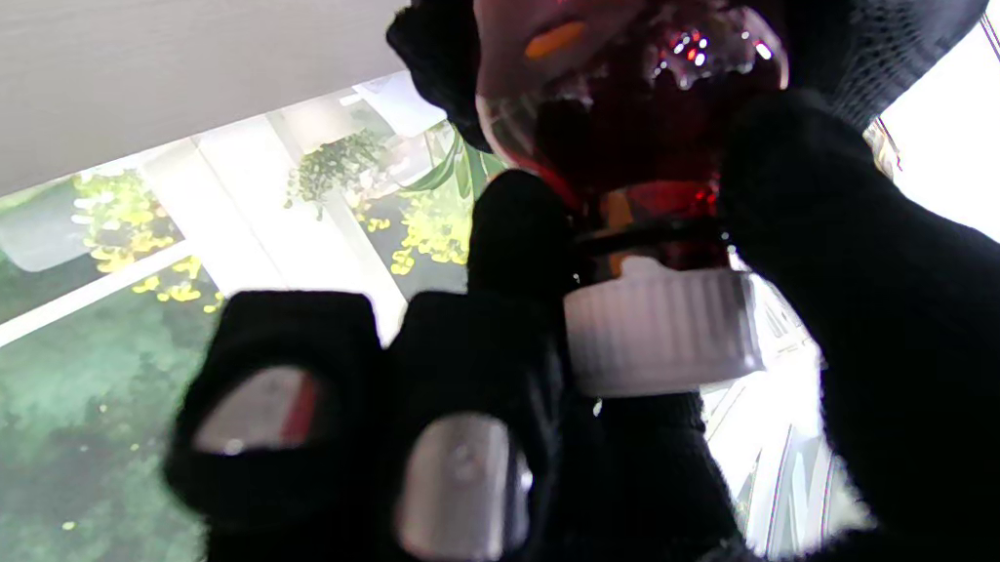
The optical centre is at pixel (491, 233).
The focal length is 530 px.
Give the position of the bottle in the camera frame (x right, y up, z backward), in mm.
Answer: 21, 40, -100
